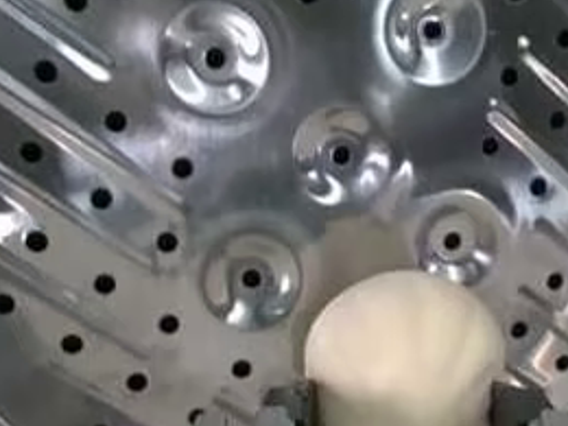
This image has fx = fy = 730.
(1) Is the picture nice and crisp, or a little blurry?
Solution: It's a little soft and blurry, with fine detail smeared.
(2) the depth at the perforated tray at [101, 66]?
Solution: 23.0 cm.
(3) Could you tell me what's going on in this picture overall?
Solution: A shiny silver metal surface, dotted with small dark holes and pressed with round dimples and long ridges, fills most of the view. A smooth, cream-coloured object with a rounded top sits at the bottom, right of centre.
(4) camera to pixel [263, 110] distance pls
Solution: It's 23.8 cm away.
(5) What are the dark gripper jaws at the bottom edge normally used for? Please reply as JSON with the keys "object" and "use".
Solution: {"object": "gripper jaws", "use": "grasping and holding things"}
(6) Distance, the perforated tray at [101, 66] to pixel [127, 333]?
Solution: About 8.7 cm apart.
